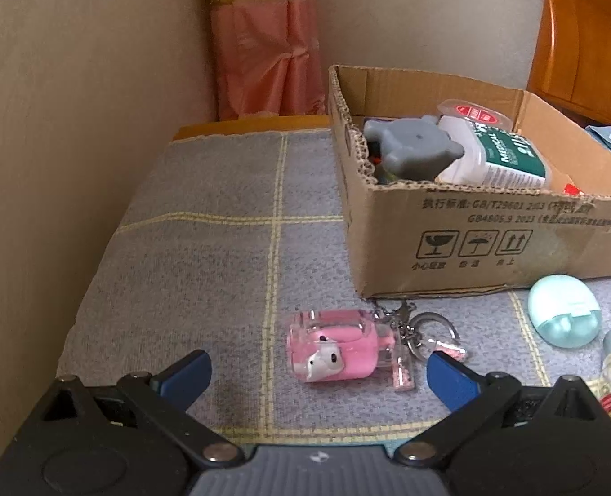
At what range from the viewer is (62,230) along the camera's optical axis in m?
0.25

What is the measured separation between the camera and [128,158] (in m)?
0.37

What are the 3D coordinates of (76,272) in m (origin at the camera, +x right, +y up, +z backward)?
(-0.218, -0.019, -0.265)

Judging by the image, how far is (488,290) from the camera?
18.7cm

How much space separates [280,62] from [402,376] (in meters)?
0.67

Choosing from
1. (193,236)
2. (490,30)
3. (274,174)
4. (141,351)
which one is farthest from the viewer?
(490,30)

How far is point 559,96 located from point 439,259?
100.9cm

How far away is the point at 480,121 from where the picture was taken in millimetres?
260

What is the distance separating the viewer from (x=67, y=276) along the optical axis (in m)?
0.25

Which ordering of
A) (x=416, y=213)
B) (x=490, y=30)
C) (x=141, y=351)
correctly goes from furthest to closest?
(x=490, y=30)
(x=141, y=351)
(x=416, y=213)

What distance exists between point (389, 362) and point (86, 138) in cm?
33.8

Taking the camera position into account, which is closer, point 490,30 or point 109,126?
point 109,126

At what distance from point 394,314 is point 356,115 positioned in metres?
0.26

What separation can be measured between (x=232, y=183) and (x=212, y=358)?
16.1 centimetres

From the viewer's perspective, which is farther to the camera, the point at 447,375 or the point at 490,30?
the point at 490,30

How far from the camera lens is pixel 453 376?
108 mm

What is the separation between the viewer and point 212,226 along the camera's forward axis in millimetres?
238

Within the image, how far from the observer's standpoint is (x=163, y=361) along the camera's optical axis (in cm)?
16.0

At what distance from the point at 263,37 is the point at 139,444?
2.351ft

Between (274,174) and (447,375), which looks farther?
(274,174)

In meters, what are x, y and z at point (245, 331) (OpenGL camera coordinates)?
(-0.033, -0.045, -0.176)

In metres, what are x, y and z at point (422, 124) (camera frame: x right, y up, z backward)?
(0.062, 0.067, -0.163)

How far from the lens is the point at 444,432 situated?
0.06m
